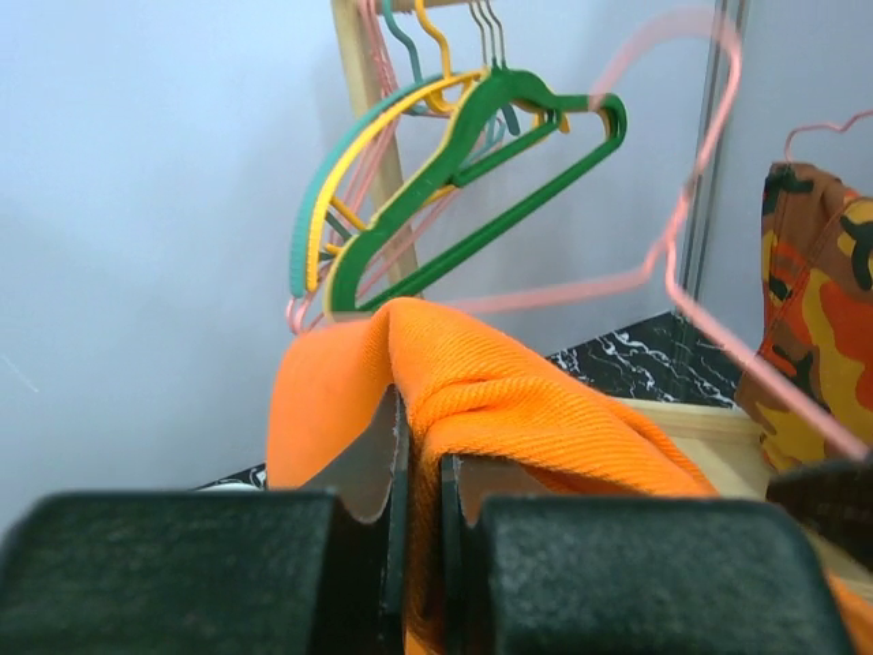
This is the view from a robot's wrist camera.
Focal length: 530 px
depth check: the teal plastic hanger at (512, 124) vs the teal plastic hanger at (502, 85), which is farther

The teal plastic hanger at (512, 124)

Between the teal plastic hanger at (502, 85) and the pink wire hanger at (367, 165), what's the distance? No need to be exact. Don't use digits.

Thirteen centimetres

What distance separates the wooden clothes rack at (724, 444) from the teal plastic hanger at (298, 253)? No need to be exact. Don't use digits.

Sixty centimetres

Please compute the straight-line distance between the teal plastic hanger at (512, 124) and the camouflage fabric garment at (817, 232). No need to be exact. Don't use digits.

Thirty centimetres

